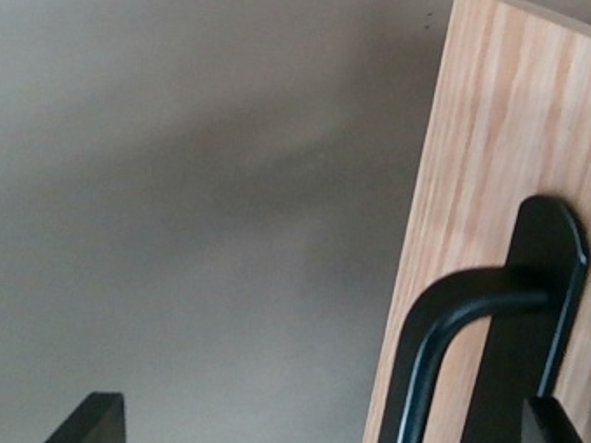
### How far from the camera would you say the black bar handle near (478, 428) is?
about 19.2 centimeters

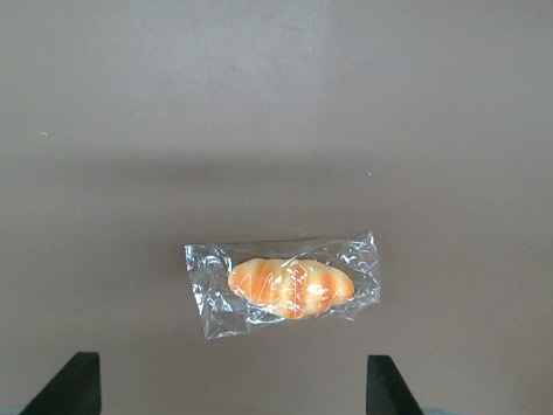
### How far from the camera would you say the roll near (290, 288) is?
about 46.1 centimeters

